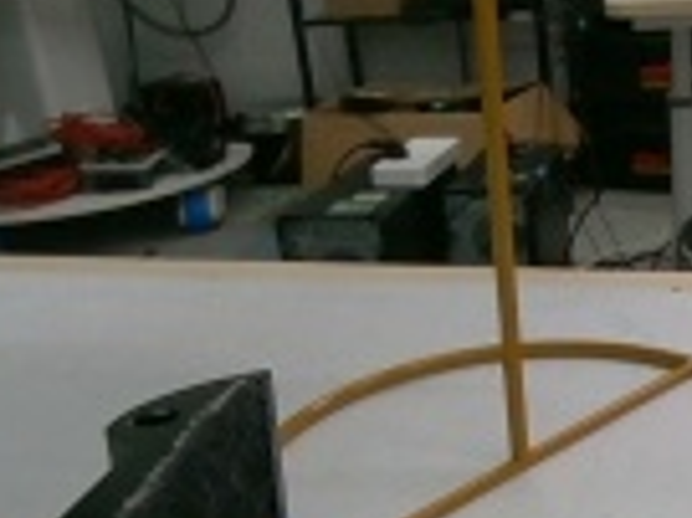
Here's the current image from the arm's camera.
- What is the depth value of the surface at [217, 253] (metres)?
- 2.844 metres
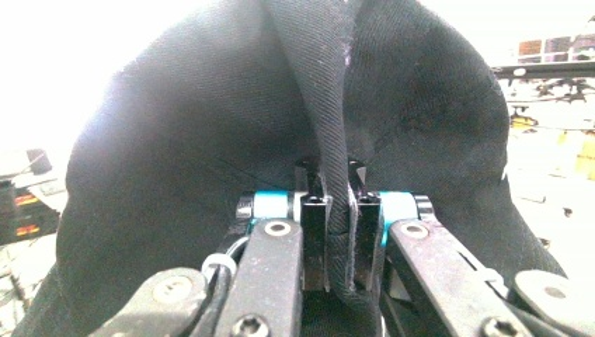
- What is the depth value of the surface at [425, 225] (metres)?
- 0.076 metres
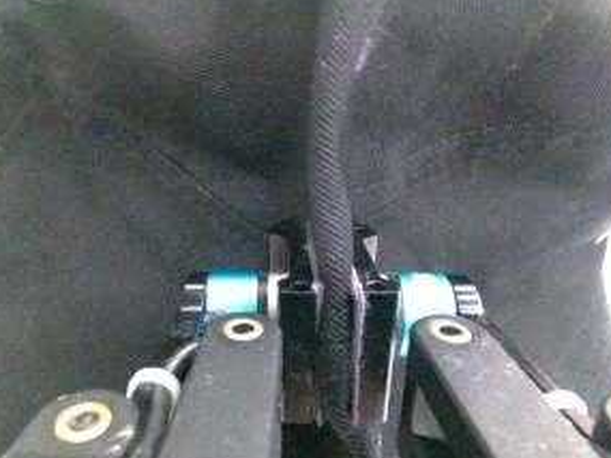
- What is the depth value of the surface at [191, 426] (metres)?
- 0.055 metres
